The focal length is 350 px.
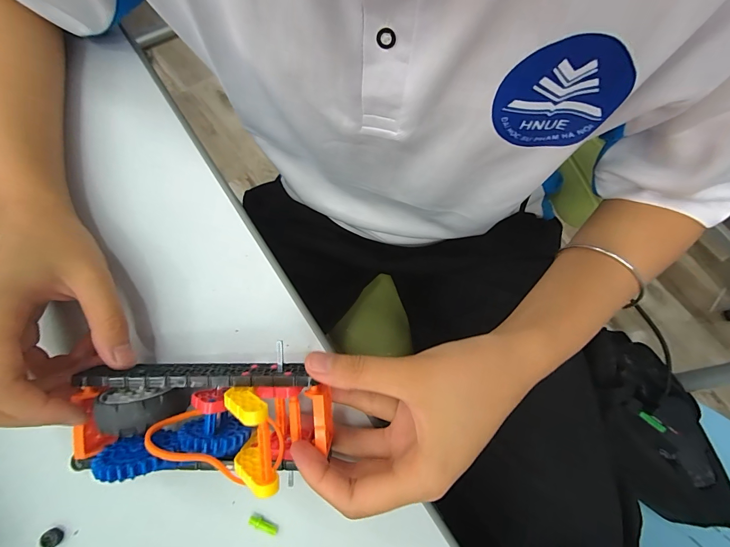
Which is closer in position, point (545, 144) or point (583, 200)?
point (545, 144)

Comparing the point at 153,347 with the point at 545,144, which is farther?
the point at 153,347

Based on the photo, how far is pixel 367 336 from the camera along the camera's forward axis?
1.771 feet

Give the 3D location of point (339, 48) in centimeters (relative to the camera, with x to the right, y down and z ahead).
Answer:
(-1.5, -12.9, 19.8)

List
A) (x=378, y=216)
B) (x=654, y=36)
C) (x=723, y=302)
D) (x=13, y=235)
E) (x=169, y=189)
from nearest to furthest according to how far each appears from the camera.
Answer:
(x=654, y=36), (x=13, y=235), (x=169, y=189), (x=378, y=216), (x=723, y=302)

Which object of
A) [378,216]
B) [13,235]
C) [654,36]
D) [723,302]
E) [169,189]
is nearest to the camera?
[654,36]

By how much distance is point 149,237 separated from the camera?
270mm

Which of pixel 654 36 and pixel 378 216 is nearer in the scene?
pixel 654 36

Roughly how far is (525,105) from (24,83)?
1.185 ft

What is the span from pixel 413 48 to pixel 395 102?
34 millimetres

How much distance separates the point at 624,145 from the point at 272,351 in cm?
31.3

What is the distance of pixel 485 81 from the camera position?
0.194 m

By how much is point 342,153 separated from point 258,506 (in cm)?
26.1

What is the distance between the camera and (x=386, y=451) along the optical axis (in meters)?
0.217

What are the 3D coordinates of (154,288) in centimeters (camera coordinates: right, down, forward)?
(-15.6, 1.1, 25.7)

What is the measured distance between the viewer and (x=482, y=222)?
324mm

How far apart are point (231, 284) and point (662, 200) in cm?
32.8

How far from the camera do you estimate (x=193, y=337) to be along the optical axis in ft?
0.825

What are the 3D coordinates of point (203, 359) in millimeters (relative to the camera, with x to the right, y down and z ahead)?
(-115, 62, 248)

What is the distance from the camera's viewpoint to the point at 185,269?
0.265m

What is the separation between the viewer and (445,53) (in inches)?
7.47

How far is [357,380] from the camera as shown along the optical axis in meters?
0.188

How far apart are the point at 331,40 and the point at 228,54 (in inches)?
3.73
